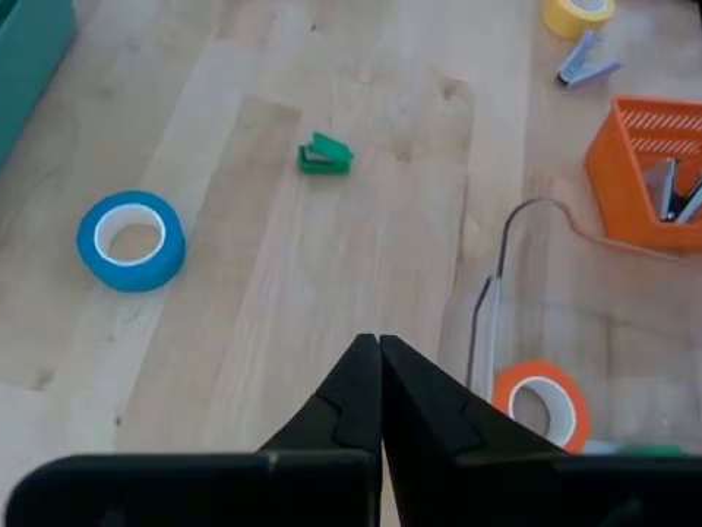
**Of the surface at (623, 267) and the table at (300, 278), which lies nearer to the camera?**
Going with the table at (300, 278).

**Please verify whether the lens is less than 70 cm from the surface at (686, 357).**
yes

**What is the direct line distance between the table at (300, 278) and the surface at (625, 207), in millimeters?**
My estimate is 246 mm.

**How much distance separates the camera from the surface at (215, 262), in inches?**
12.5 in, roughly.

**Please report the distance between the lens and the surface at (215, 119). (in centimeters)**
36.2 cm, roughly.

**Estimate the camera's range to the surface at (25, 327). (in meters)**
I'd estimate 0.279 m.

